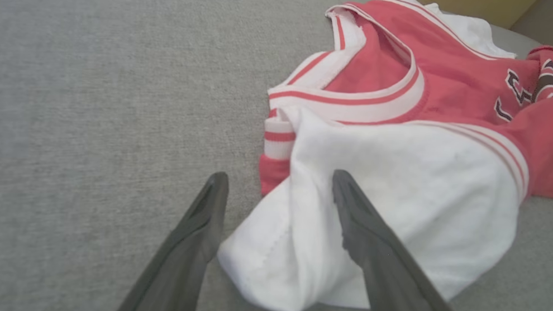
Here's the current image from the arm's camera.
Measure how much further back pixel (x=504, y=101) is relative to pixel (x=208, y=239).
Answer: 11.4 cm.
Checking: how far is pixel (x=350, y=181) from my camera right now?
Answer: 9.4 cm.
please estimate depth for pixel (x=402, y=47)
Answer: 19.6 cm.
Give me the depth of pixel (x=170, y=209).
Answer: 10.6 cm.
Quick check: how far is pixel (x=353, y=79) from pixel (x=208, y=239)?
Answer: 12.2 cm.
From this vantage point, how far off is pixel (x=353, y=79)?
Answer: 15.8 cm.
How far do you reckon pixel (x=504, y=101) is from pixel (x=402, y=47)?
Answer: 8.6 cm.
